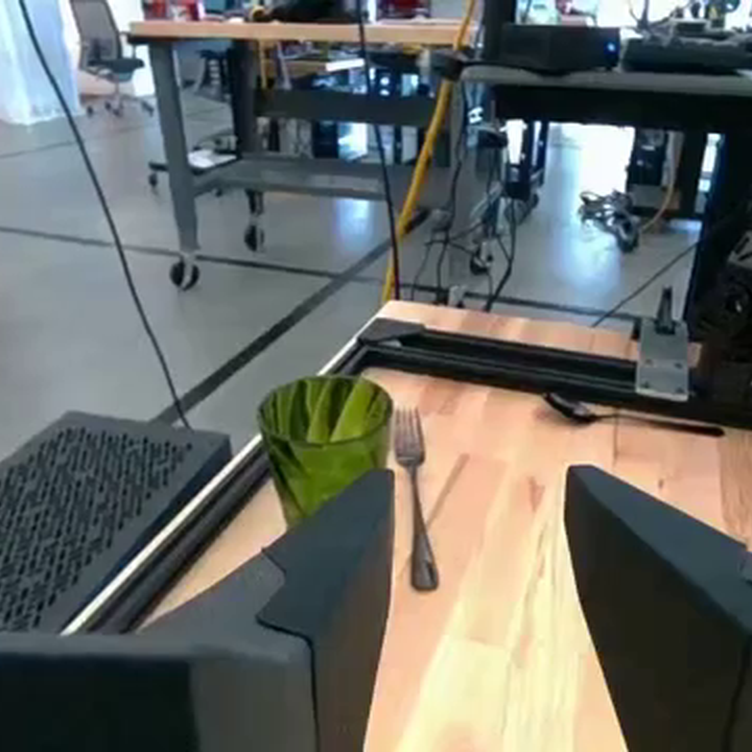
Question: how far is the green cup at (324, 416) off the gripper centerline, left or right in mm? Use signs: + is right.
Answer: -85

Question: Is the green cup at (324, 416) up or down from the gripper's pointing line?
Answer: down

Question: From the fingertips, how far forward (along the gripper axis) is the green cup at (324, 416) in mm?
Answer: 356

